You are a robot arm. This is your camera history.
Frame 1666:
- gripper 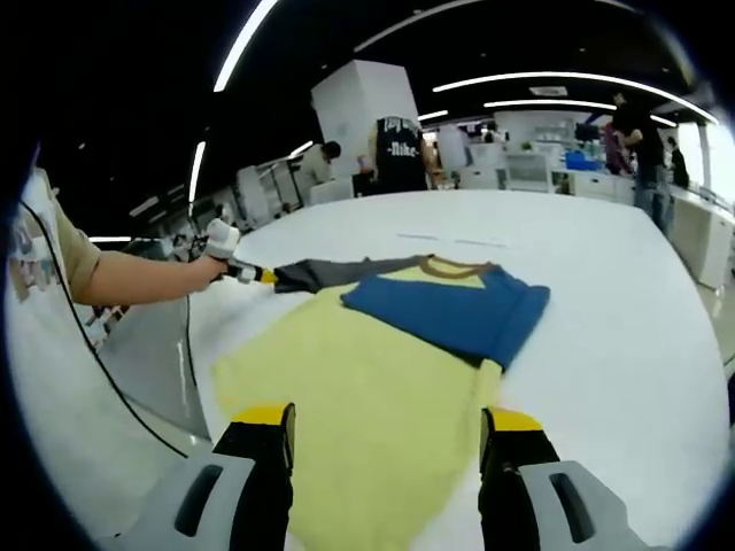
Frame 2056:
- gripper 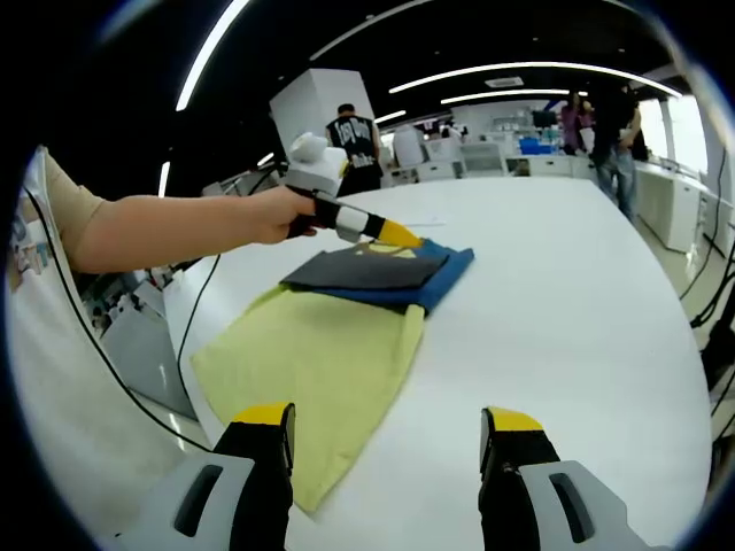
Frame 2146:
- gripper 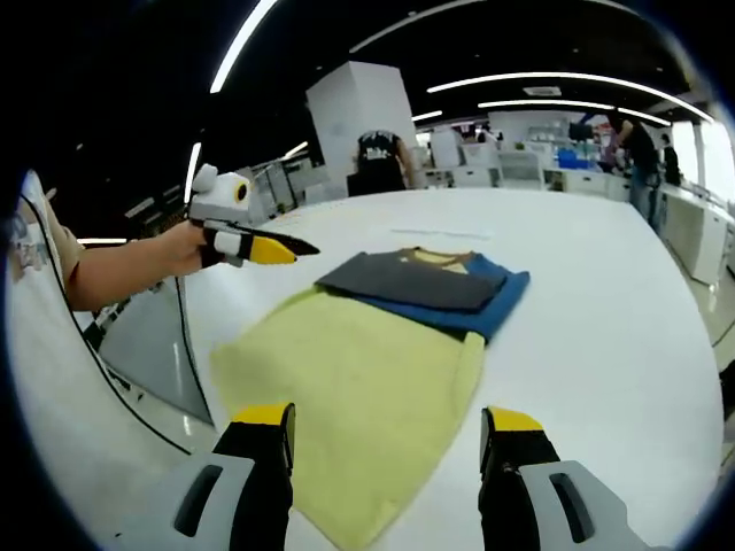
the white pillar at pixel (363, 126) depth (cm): 266.5
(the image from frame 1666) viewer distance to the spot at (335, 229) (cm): 88.0
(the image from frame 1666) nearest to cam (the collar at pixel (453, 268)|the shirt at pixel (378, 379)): shirt
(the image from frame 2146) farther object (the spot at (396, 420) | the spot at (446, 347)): spot at (446, 347)
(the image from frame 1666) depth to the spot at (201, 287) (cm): 38.6
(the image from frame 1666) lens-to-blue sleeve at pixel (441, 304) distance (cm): 31.7
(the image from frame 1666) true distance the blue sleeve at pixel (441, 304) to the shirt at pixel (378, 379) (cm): 13.7
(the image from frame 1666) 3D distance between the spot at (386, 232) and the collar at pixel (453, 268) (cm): 32.4
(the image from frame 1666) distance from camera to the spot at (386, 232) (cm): 67.9
